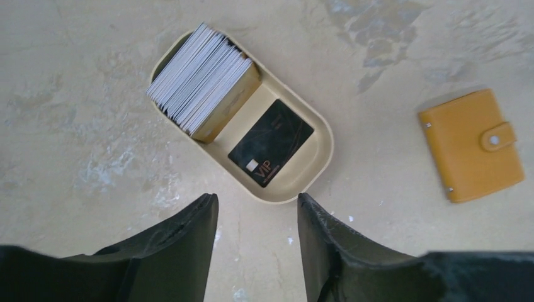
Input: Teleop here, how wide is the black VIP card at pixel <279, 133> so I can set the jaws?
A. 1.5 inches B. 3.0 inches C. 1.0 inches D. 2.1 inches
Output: D. 2.1 inches
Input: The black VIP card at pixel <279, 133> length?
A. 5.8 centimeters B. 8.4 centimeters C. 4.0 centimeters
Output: B. 8.4 centimeters
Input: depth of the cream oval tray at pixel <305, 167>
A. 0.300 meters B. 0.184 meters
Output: A. 0.300 meters
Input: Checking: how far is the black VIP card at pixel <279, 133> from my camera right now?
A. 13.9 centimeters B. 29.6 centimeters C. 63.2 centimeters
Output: B. 29.6 centimeters
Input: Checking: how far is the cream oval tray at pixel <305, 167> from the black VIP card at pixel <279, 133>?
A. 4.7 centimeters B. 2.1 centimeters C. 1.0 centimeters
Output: A. 4.7 centimeters
